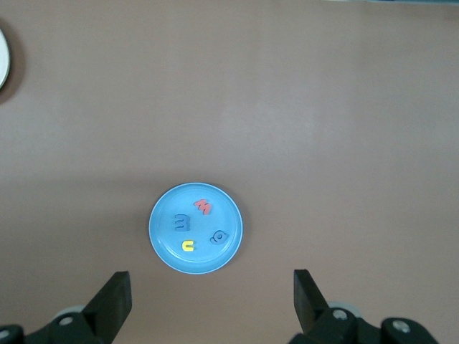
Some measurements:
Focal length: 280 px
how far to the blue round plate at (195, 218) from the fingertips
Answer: Approximately 44.6cm
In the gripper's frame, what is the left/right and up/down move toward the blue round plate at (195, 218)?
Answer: Left: 6.3cm, down: 9.0cm
